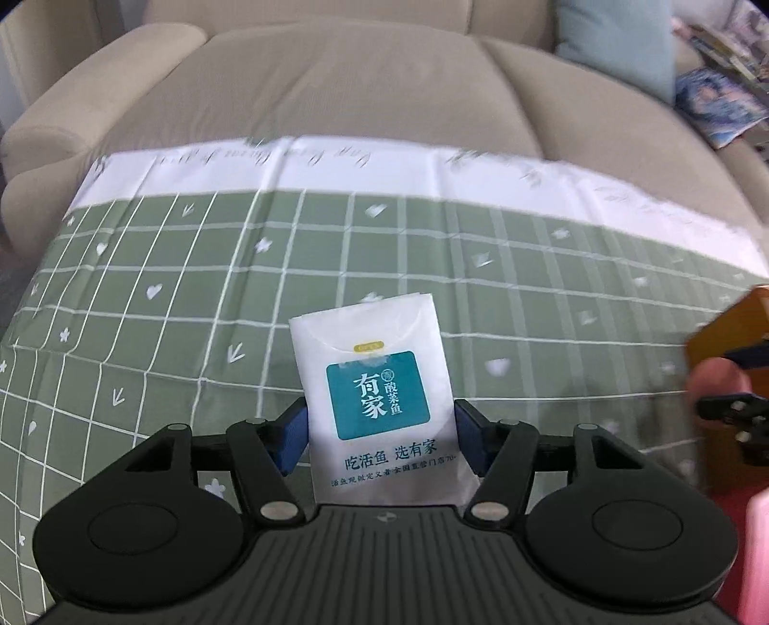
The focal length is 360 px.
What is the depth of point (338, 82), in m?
0.44
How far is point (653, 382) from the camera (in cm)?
25.0
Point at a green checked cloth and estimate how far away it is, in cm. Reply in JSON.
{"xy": [570, 285], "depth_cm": 29.3}
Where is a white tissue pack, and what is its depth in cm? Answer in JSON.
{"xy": [372, 363], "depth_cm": 13.5}
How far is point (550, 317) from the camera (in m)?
0.27
